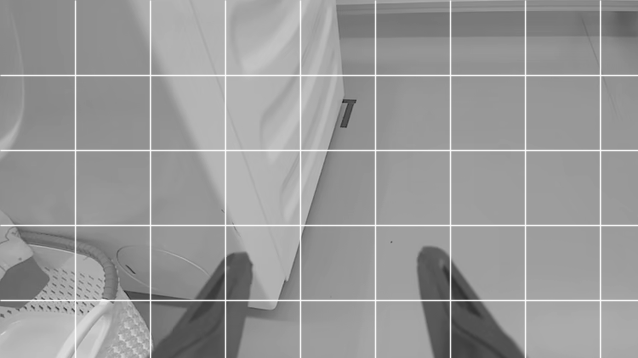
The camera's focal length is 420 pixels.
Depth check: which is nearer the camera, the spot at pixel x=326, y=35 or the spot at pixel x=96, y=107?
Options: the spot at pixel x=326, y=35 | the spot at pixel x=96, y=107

the spot at pixel x=96, y=107

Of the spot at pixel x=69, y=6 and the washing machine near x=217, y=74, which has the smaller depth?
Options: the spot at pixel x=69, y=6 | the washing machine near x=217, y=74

the spot at pixel x=69, y=6

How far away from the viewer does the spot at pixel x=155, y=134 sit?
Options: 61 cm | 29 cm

29 cm

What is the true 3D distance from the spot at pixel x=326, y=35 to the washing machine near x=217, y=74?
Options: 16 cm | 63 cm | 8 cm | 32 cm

32 cm

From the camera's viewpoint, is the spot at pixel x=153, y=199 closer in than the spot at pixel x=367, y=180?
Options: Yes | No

Yes

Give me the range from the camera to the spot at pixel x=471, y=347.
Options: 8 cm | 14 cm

8 cm

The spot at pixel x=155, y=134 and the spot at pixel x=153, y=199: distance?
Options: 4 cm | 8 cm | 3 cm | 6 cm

8 cm

